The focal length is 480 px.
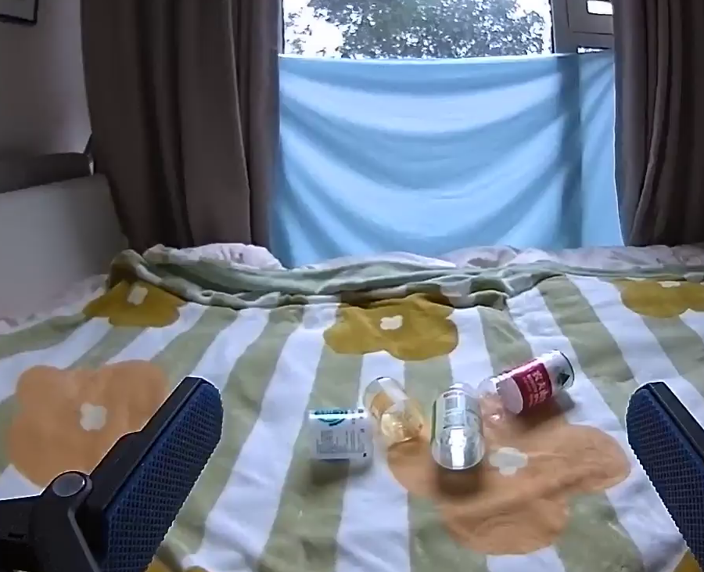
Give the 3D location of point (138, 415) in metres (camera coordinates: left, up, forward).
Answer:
(0.308, -0.186, 0.627)

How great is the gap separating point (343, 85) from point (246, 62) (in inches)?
12.04

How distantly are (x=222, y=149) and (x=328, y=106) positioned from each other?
0.356 metres

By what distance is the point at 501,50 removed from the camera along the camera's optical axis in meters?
1.299

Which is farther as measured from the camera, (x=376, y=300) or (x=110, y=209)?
(x=110, y=209)

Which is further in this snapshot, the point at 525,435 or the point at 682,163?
the point at 682,163

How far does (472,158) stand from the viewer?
136.6 cm

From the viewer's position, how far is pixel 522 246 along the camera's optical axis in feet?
4.665

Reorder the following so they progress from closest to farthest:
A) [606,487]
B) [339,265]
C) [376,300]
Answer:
1. [606,487]
2. [376,300]
3. [339,265]

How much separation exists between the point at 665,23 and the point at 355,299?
1119 millimetres

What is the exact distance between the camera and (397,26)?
51.34 inches

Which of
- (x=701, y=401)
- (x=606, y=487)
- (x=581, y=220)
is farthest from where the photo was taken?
(x=581, y=220)

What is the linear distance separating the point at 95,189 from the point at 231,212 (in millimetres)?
415

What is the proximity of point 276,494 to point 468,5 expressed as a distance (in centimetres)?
139.3

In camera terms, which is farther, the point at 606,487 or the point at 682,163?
the point at 682,163

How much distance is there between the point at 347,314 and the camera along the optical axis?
3.086 ft

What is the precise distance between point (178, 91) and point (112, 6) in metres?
0.390

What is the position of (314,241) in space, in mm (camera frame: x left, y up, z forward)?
(116, 137, 1497)

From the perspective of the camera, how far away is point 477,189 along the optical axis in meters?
1.389

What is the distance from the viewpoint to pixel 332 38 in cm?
133.1

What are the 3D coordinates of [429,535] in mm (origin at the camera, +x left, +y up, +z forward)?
(-67, -247, 426)

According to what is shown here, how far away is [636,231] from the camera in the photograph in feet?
3.998

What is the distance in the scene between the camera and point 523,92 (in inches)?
50.90
